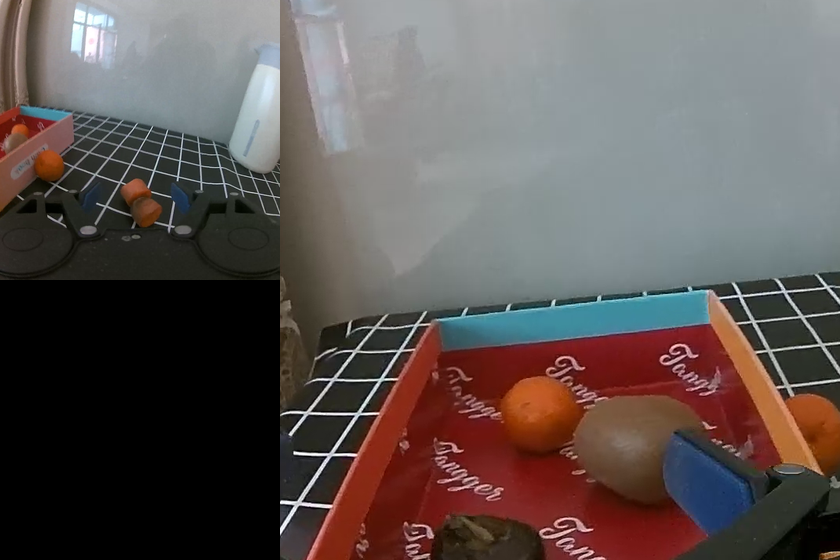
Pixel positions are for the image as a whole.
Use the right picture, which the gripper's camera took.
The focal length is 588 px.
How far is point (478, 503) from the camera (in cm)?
27.3
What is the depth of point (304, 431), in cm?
36.9
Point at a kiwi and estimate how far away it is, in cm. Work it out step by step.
Pixel: (631, 445)
Edges: (610, 490), (655, 395)
Span in pixels = √((655 - 610)² + (490 - 395)²) = 105 px
Actual span ≈ 4.6 cm
Depth = focal length × actual span / span in pixels = 588 × 4.6 / 105 = 25.8 cm
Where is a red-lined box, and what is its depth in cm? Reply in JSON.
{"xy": [394, 426], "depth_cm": 26.6}
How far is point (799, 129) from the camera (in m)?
0.45
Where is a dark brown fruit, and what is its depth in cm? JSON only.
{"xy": [488, 553], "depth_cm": 20.2}
